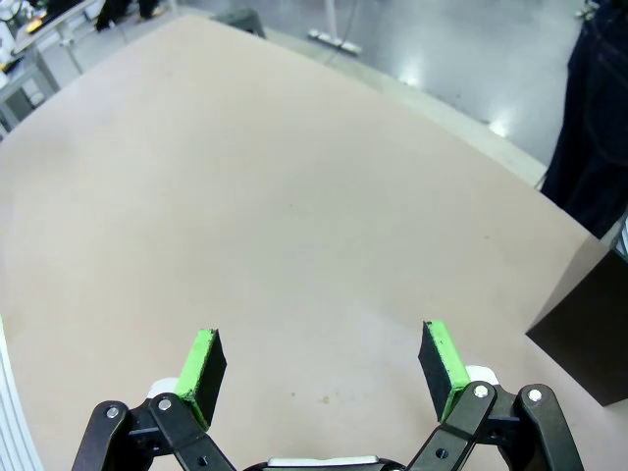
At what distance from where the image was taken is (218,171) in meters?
0.410

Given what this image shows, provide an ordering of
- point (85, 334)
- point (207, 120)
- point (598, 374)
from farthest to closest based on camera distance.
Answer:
point (207, 120) → point (85, 334) → point (598, 374)

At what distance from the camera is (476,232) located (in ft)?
1.051

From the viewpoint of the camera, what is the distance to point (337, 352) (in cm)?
28.0

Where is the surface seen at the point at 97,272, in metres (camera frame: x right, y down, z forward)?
(-0.248, 0.033, 0.357)

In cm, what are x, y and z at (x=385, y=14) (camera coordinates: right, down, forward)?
(57.1, -184.8, 243.8)

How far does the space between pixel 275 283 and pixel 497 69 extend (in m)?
2.291

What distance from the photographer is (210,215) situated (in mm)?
375

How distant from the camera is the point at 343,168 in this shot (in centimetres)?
38.4

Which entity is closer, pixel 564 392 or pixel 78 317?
pixel 564 392

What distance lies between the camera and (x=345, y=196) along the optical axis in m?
0.363

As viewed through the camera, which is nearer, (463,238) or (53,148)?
(463,238)

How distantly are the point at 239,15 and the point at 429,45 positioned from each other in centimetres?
126.2

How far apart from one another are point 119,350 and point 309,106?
37.3 centimetres

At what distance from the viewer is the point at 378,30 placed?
226.7 centimetres

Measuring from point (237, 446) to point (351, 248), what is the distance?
0.201 metres

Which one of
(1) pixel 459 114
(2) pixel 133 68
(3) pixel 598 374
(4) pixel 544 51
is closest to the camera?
(3) pixel 598 374

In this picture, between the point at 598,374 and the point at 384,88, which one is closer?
the point at 598,374

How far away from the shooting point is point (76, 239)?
38.9 centimetres

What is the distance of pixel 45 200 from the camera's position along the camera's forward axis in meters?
0.446

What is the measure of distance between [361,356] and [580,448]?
212mm

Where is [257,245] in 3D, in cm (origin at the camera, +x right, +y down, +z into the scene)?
(-5.5, 0.3, 34.6)

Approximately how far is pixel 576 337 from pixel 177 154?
47.8cm
